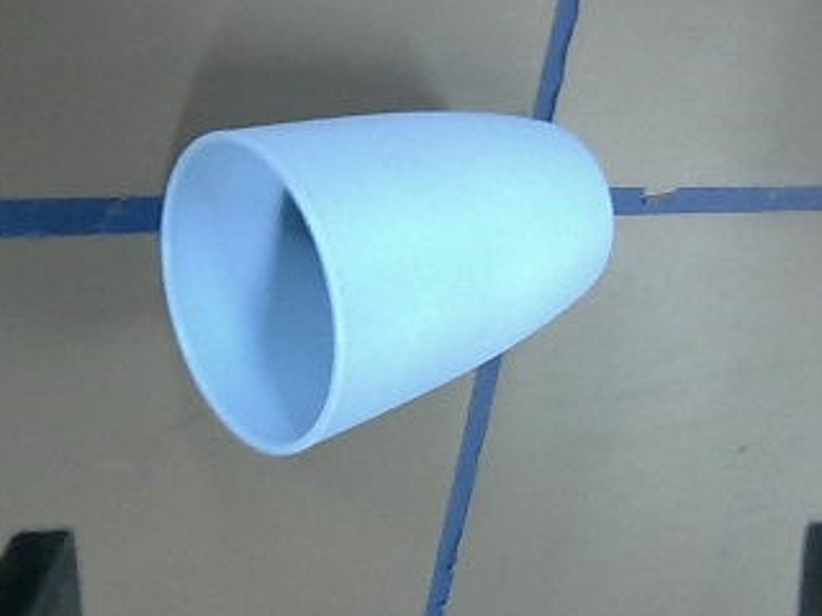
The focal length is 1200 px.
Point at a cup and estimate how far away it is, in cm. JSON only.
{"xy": [350, 260], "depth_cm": 27.6}
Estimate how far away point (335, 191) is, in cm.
28.1
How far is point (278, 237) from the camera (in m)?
0.331
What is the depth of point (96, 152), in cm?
31.7
